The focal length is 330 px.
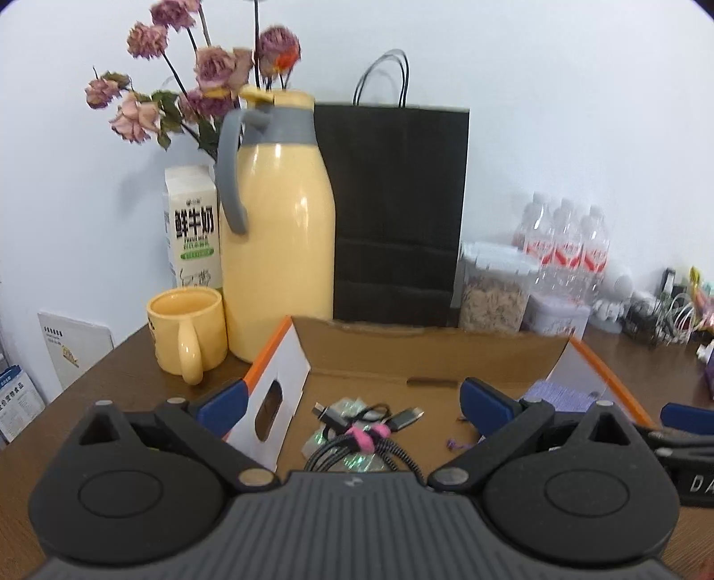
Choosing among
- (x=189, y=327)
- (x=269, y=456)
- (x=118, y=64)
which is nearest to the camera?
(x=269, y=456)

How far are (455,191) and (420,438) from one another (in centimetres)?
31.6

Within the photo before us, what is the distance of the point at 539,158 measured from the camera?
0.490 metres

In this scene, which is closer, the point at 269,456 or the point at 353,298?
the point at 269,456

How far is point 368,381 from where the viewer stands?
36.0 cm

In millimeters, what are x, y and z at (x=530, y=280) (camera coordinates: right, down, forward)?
(252, -26, 430)

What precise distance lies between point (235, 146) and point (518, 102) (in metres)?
0.487

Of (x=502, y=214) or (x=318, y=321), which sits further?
(x=502, y=214)

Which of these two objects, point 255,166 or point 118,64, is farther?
point 118,64

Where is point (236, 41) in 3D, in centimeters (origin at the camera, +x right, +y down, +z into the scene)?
(-22.4, -48.8, 46.2)

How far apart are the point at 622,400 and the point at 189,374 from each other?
41.6cm

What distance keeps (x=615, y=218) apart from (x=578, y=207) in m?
0.101

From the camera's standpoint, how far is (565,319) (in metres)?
0.448

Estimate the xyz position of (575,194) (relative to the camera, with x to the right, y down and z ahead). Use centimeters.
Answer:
(41.2, -19.5, 50.1)

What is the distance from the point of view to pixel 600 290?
51.7cm

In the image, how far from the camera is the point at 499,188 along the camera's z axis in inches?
20.53

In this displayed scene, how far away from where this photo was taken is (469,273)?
453 millimetres

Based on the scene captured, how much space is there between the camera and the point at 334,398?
0.331m

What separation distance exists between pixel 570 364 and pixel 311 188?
34.8 centimetres

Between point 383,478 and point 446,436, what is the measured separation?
0.255m

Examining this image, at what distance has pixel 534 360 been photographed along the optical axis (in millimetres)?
341

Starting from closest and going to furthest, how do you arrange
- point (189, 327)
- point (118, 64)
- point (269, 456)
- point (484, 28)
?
point (269, 456) → point (189, 327) → point (484, 28) → point (118, 64)

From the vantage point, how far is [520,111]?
1.526 ft
